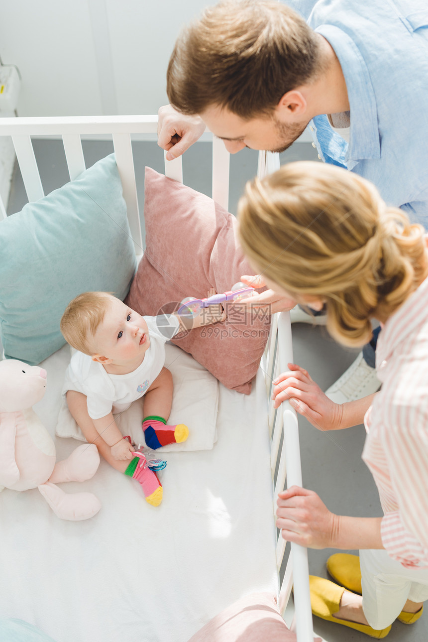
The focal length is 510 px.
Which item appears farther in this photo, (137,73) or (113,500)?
(137,73)

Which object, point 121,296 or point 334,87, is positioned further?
point 121,296

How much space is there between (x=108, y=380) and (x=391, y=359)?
67 cm

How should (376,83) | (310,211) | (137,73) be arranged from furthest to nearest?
(137,73) > (376,83) > (310,211)

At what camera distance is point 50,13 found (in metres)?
1.70

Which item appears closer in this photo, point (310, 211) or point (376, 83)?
point (310, 211)

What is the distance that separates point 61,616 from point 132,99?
1.71 m

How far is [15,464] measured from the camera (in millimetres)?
979

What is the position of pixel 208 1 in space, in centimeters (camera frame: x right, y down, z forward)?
(-2, -108, 172)

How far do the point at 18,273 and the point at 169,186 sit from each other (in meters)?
0.40

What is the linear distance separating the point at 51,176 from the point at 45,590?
4.96ft

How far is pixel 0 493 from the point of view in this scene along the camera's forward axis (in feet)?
3.41

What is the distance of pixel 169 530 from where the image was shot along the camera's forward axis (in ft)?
3.29

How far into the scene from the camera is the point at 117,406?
114cm

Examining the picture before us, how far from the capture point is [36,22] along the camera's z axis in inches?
67.9

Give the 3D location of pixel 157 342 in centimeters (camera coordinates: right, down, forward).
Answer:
(-13, 5, 116)

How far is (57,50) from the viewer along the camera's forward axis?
1794 mm

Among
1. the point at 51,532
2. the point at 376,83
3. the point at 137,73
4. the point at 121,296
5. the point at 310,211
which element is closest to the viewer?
the point at 310,211

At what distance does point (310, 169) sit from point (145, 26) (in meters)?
1.51

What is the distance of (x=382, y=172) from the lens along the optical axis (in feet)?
2.84

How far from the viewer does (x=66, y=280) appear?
113cm

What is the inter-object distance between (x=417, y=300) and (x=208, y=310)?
0.62 meters

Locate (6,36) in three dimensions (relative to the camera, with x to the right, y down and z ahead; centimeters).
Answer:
(-72, -98, 176)
